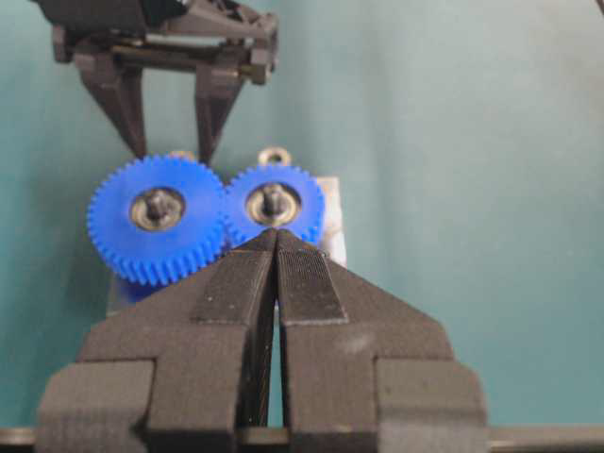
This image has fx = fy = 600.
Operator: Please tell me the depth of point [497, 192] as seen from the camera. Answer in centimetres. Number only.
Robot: 39.8
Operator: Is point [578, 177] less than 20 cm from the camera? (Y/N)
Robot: N
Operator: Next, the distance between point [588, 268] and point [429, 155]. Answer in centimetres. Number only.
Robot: 12.5
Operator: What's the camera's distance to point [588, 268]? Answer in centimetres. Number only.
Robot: 36.3
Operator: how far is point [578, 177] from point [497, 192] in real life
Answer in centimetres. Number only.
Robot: 5.7
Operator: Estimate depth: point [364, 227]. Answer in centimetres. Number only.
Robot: 38.4
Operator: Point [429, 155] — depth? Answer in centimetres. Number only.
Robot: 41.8
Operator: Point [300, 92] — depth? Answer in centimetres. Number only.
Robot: 45.8
